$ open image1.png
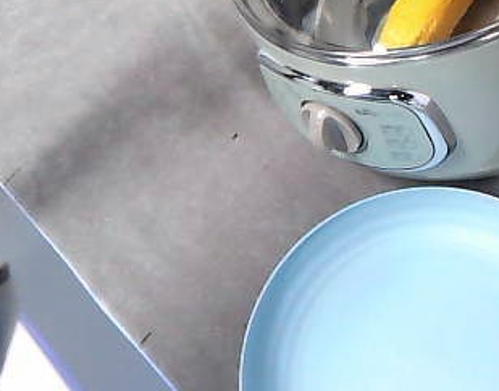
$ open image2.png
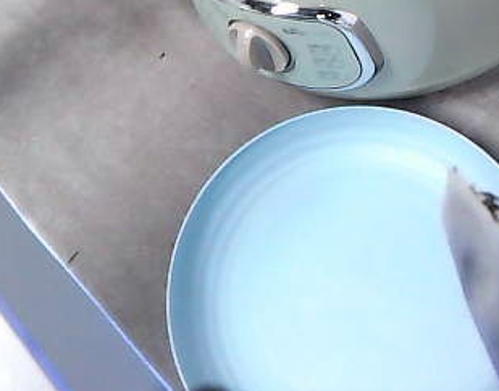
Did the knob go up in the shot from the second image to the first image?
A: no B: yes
A: no
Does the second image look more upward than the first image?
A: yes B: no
B: no
